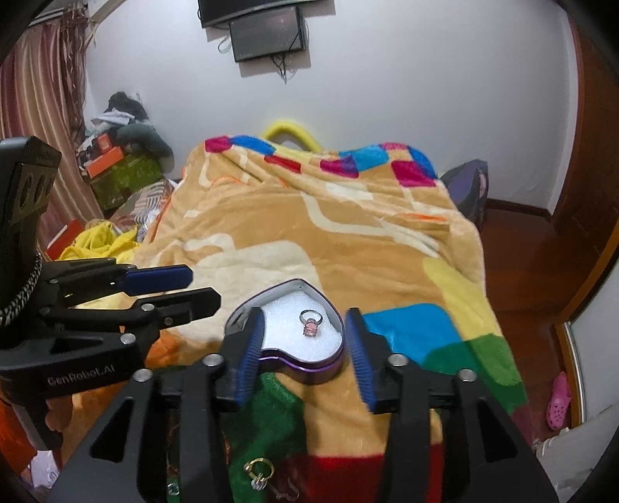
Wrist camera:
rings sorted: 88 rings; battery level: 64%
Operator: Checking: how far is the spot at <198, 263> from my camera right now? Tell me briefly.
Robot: 31.0 centimetres, roughly.
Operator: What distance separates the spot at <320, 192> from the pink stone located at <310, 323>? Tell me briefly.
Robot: Somewhere around 39.5 centimetres.
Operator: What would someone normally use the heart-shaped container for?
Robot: It is normally used to hold and display jewelry, such as a ring.
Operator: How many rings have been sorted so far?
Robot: 88 rings
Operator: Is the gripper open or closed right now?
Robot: The gripper is open, with a gap between its two jaws.
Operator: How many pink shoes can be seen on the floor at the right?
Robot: One
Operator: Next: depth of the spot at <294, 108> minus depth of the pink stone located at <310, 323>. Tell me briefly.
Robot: 96.6 centimetres, approximately.
